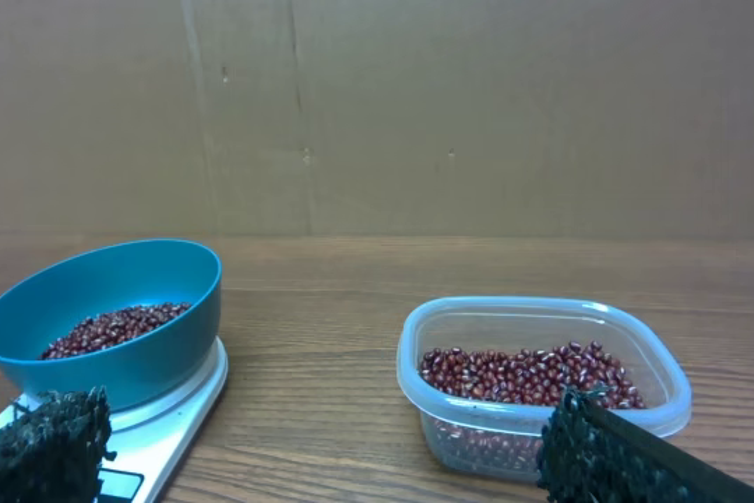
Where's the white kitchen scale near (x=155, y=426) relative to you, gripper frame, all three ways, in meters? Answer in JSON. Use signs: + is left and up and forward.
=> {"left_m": 0.124, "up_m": -0.170, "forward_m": 0.160}
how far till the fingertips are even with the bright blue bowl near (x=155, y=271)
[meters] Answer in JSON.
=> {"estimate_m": 0.288}
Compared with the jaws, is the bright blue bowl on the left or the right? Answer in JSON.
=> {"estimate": "left"}
